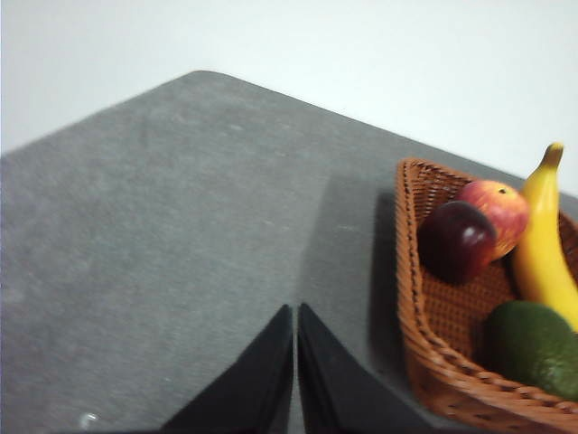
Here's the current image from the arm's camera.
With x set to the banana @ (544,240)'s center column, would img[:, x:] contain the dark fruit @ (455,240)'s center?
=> No
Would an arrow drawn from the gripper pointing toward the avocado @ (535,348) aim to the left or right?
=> Right
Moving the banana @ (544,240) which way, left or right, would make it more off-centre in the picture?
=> Right
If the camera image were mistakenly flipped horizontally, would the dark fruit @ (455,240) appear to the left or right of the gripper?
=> Left
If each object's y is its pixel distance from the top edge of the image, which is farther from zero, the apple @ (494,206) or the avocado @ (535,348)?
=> The avocado
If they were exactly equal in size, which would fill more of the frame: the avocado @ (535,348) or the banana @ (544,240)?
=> The avocado
